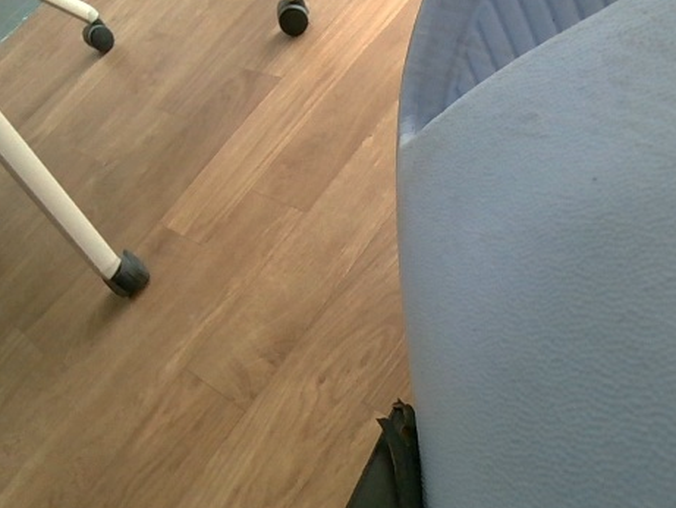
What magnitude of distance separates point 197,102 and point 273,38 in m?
0.18

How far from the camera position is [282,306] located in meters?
0.69

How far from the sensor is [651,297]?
58mm

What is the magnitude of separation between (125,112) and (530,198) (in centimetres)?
114.6

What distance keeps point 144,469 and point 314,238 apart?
32.6 cm

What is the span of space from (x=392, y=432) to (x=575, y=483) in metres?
0.02

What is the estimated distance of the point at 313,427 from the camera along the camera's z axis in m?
0.58

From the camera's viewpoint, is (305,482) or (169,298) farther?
(169,298)

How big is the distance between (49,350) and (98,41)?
0.76 meters

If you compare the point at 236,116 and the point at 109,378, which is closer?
the point at 109,378

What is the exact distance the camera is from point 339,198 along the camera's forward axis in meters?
0.75

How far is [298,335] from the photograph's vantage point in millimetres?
652

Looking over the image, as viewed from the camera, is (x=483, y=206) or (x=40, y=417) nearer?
(x=483, y=206)

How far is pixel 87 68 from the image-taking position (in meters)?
1.29

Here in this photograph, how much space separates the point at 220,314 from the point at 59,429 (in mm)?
244

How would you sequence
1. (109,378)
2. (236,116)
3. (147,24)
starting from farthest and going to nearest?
(147,24), (236,116), (109,378)

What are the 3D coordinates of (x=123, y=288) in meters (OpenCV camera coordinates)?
(-0.286, 0.047, 0.800)

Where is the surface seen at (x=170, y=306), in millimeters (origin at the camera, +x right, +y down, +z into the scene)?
(-213, 68, 759)

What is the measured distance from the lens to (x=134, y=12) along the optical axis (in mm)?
1370

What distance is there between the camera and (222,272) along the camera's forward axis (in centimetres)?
75.8

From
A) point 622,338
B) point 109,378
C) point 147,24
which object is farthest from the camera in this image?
point 147,24

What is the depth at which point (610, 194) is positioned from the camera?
0.06 m

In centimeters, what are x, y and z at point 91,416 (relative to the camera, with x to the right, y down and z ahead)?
(-29.8, 19.7, 71.1)
